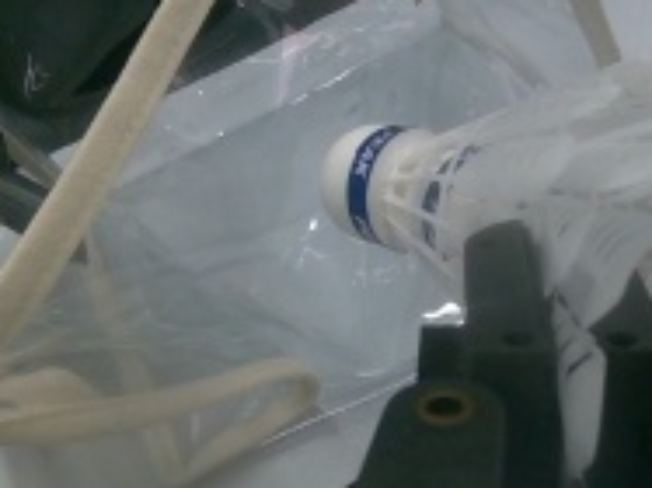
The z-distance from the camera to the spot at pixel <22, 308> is 17.7 centimeters.
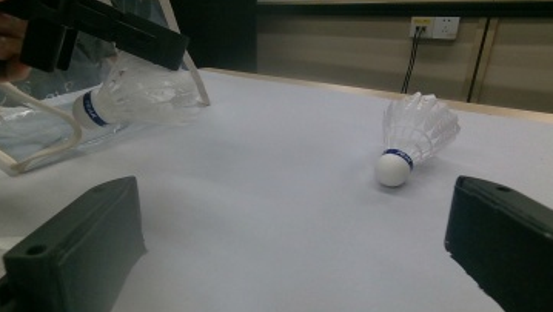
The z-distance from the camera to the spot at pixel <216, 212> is 24.1 centimeters.
